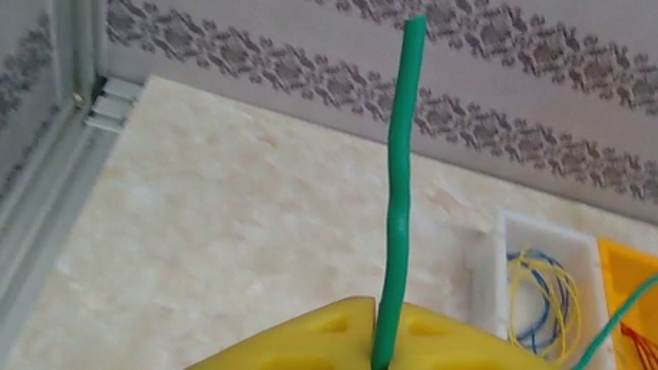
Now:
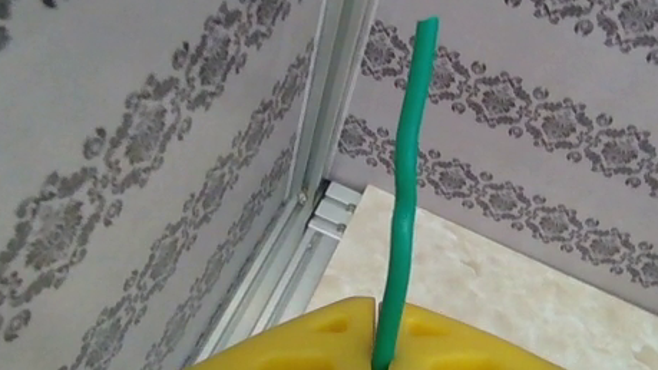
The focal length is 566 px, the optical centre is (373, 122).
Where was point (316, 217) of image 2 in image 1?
[93, 114]
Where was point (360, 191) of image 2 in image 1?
[141, 83]
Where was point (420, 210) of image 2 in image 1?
[210, 94]
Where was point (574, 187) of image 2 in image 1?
[349, 39]
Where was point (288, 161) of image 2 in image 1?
[46, 50]
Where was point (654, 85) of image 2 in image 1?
out of view
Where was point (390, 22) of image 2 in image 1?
out of view
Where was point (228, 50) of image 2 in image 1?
out of view
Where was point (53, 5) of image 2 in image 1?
out of view
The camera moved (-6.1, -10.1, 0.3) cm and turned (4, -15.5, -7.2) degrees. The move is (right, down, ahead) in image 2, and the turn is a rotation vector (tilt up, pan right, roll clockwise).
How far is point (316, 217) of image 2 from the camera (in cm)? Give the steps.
Match in image 1: (93, 114)
Lens distortion: small
Without the rotation = (93, 114) rotated by (-4, 15.5, 7.2) degrees = (265, 130)
Parallax in y = 130 - 217 = -87 px
Pixels from centre = 130 - 122 = 8 px
Depth = (focal length * move down - pixels from centre * move ahead) / parallax = (566 * (-10.1) - 8 * 0.3) / (-87) = (-5716.6 - 2.4) / (-87) = -5719 / (-87) = 65.7 cm
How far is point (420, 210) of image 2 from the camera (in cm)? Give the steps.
Match in image 1: (210, 94)
Lens distortion: small
Without the rotation = (210, 94) rotated by (-4, 15.5, 7.2) degrees = (369, 124)
Parallax in y = 124 - 210 = -86 px
Pixels from centre = 124 - 122 = 2 px
Depth = (focal length * move down - pixels from centre * move ahead) / parallax = (566 * (-10.1) - 2 * 0.3) / (-86) = (-5716.6 - 0.6) / (-86) = -5717.2 / (-86) = 66.5 cm
